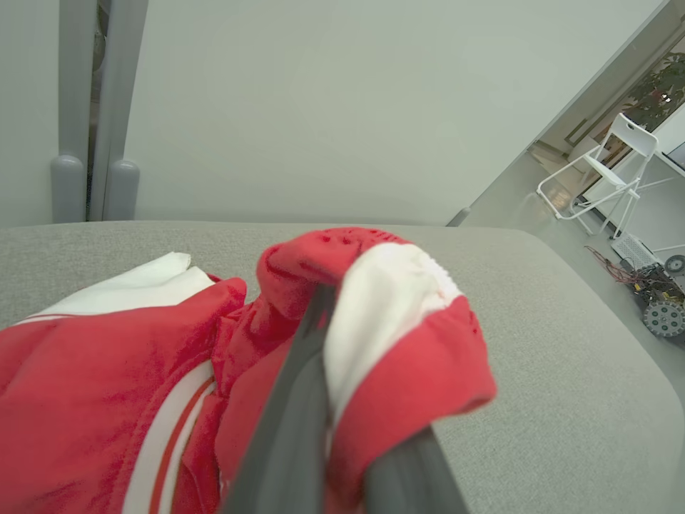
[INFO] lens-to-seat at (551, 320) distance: 0.551 meters.
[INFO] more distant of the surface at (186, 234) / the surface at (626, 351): The surface at (626, 351).
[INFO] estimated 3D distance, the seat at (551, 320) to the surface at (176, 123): 0.642 meters.
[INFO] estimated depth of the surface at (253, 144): 0.580 meters.
